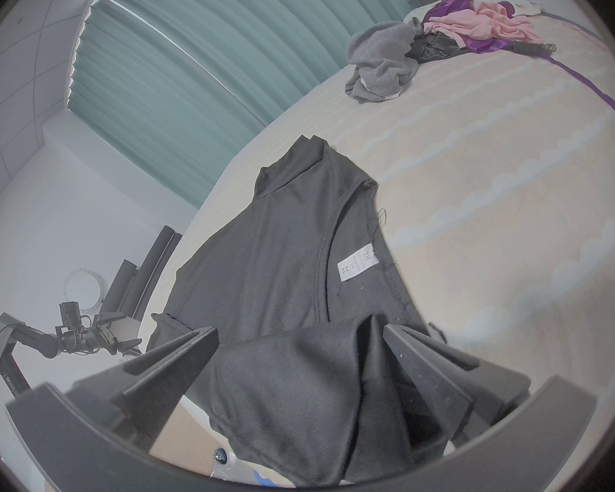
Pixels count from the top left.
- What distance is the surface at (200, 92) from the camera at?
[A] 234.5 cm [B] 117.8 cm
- [B]
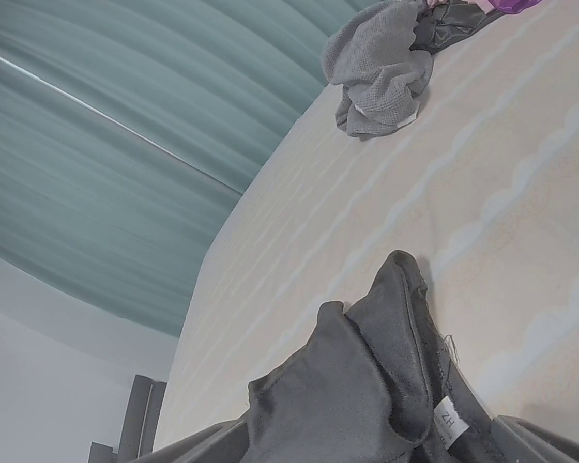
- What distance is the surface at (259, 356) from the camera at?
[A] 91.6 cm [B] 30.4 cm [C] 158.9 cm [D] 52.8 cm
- [B]
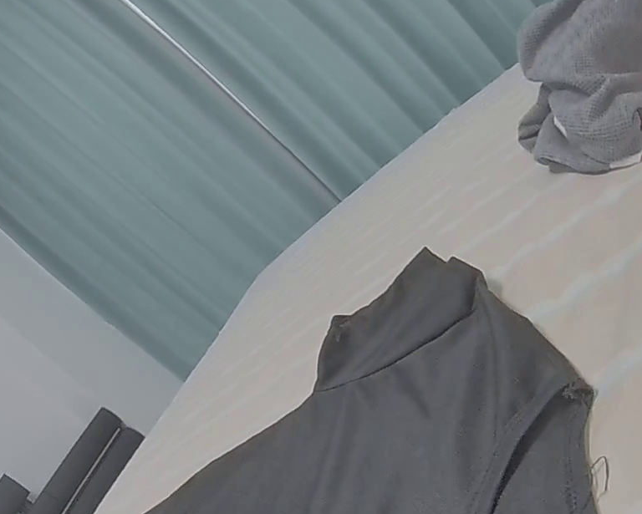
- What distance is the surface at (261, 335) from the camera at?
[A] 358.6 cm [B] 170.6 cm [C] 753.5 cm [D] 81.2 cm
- [D]
